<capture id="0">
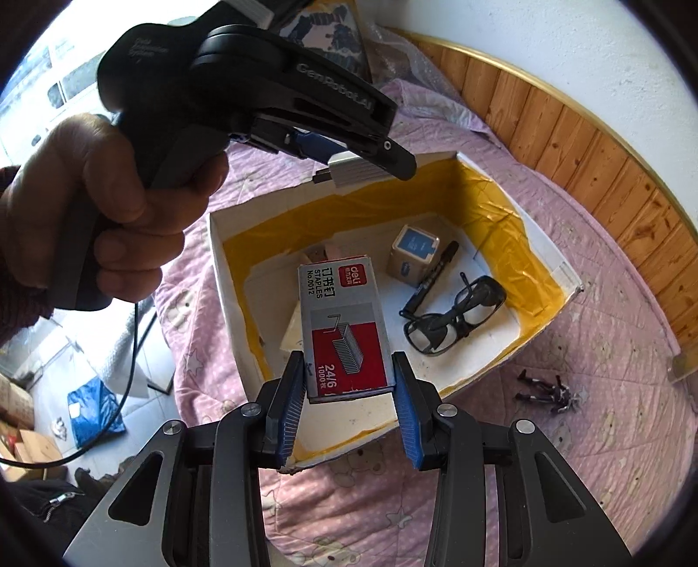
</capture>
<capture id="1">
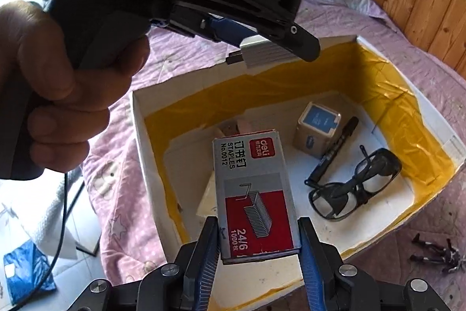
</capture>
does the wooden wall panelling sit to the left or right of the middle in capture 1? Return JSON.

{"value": "right"}

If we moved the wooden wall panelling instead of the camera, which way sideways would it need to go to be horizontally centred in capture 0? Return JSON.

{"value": "left"}

